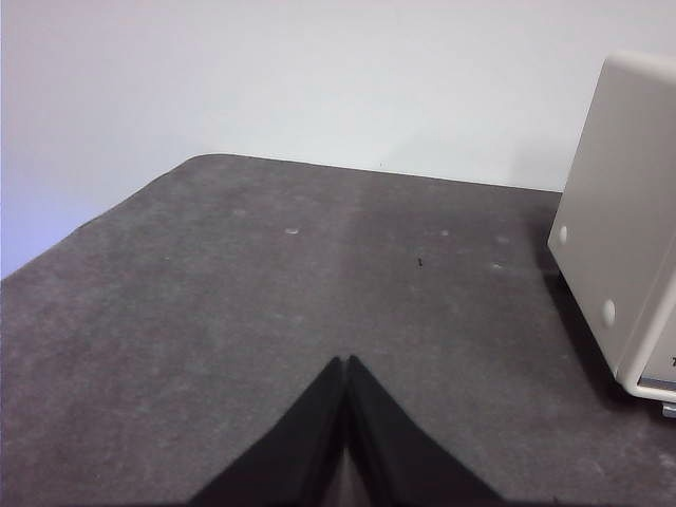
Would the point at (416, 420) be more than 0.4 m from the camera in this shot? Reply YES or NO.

NO

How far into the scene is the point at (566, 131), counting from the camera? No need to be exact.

0.67 m

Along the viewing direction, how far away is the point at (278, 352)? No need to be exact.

0.35 m

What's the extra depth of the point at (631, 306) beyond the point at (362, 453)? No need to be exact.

0.20 m

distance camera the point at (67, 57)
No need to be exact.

0.69 m

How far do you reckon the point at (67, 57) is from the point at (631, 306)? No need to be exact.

0.77 m

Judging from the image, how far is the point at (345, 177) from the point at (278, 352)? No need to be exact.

0.40 m

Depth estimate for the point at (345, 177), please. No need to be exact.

0.70 m

